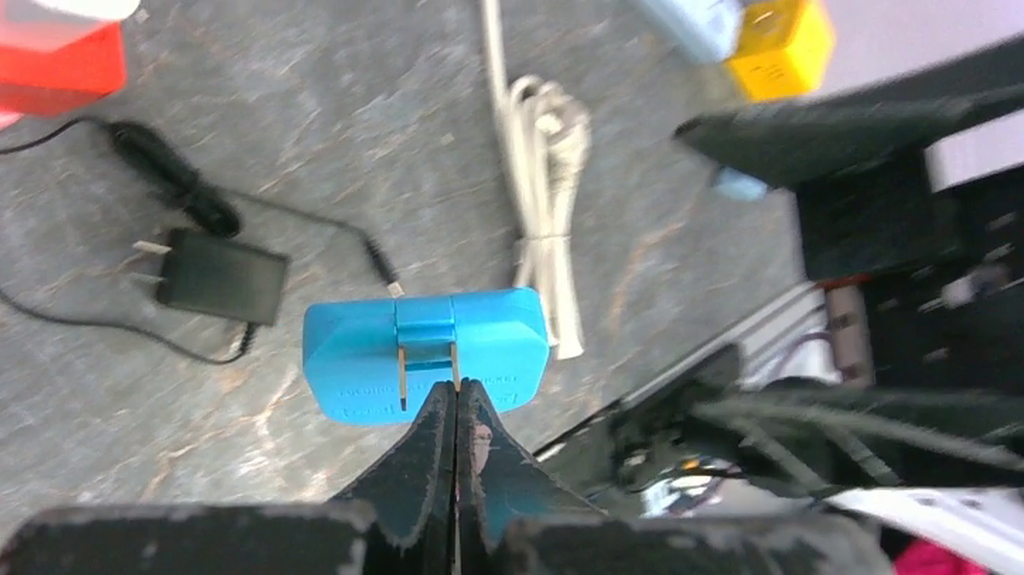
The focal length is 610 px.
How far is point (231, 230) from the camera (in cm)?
27.8
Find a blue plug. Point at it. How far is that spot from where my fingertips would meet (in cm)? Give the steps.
Where the fingertips would meet: at (457, 393), depth ≈ 14.9 cm
Blue plug: at (386, 346), depth ≈ 15.7 cm
Forward = object depth − fingertip depth = 15.7 − 14.9 = 0.8 cm
Right of the fingertips ≈ -1.8 cm
Down from the fingertips ≈ -1.1 cm
Total distance = √(forward² + right² + down²) = √(0.8² + (-1.8)² + (-1.1)²) = 2.3 cm
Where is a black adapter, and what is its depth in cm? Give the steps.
Position in the image: (219, 276)
Edge pixels: (163, 264), (282, 289)
Span in the image = √((282 − 163)² + (289 − 264)²) = 122 px
Actual span ≈ 5.0 cm
Depth = focal length × actual span / span in the image = 610 × 5.0 / 122 = 25.0 cm
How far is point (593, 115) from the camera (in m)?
0.436
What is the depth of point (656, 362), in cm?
52.5
